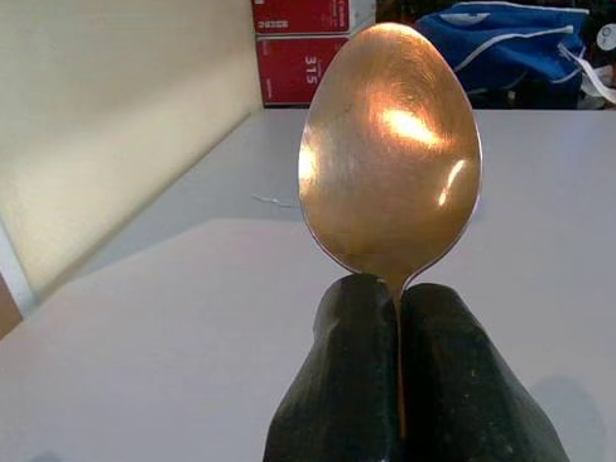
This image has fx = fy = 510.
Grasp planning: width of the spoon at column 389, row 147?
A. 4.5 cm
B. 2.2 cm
A
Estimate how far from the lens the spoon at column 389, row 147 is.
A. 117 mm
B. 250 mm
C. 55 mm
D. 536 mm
A
